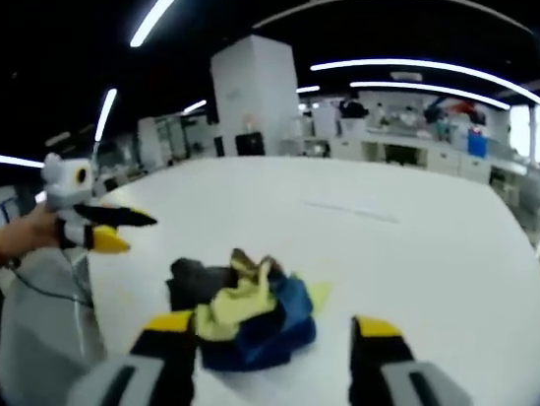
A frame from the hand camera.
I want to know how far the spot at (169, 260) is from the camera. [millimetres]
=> 385 mm.
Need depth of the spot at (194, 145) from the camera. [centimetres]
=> Around 581.9 cm.
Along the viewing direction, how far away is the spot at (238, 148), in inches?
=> 117.0 in or so.
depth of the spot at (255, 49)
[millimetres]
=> Approximately 2420 mm.
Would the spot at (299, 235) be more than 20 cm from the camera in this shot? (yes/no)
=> Yes.
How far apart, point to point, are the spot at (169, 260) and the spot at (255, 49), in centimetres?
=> The distance is about 312.6 cm.
